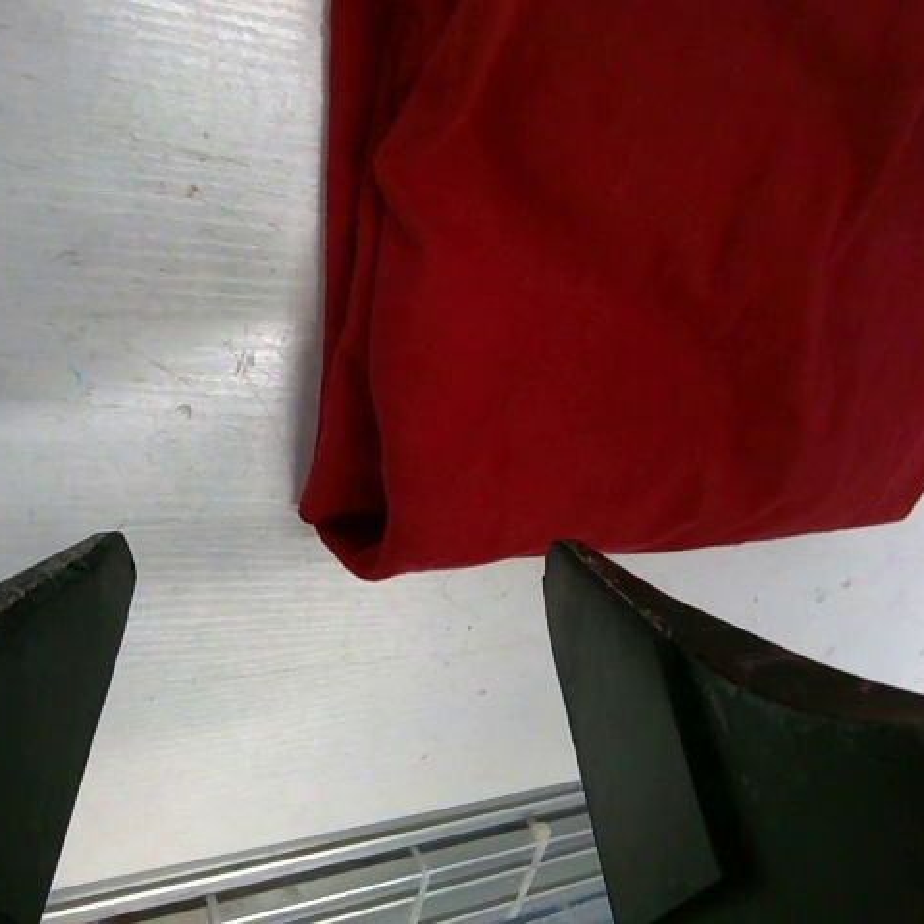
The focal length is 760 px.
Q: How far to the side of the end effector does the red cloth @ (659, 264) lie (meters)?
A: From here, 0.084 meters right.
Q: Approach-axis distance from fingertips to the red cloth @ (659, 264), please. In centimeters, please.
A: 8.9 centimeters along the approach axis.
